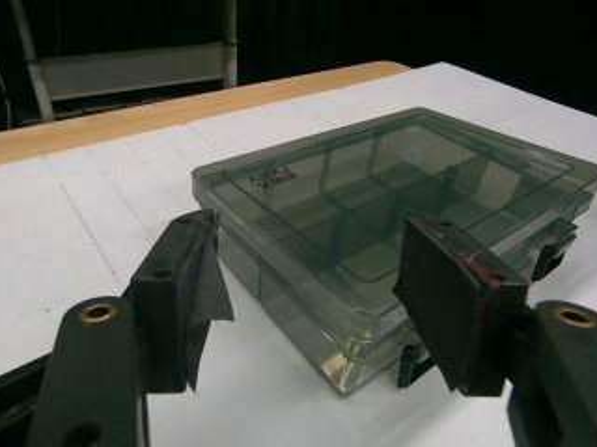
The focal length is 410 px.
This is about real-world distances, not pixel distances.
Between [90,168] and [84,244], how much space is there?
8.8cm

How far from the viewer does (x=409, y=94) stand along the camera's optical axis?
475mm

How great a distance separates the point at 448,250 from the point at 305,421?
11.1 cm

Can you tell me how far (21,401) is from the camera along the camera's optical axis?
0.198 feet

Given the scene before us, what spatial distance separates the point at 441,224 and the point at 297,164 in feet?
0.559

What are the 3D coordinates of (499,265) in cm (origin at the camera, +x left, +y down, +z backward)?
(-3.8, 0.8, -8.0)

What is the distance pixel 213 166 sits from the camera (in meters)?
0.220

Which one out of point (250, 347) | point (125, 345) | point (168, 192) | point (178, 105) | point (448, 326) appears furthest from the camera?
point (178, 105)

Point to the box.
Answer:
[394, 224]

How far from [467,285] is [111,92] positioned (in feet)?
5.568

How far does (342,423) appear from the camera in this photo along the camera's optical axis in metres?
0.164

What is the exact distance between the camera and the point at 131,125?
38.9 cm

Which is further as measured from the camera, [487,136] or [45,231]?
[487,136]

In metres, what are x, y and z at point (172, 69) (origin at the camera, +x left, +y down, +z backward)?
(0.508, -0.620, -1.586)

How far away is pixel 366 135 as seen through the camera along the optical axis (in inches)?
11.42

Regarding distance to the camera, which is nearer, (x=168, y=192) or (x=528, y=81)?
(x=168, y=192)

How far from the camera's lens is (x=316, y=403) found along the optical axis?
16.9 centimetres

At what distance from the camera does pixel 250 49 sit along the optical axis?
1711mm
